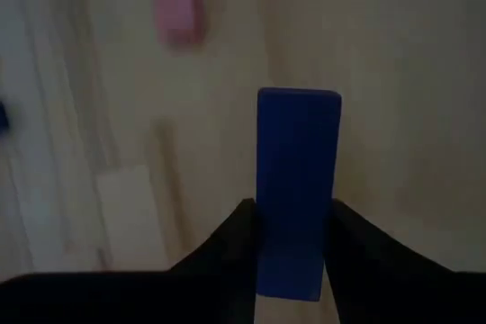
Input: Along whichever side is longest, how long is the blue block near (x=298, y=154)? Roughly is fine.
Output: 7 cm
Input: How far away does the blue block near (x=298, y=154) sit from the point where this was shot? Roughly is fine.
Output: 9 cm
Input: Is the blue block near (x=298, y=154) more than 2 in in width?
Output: no
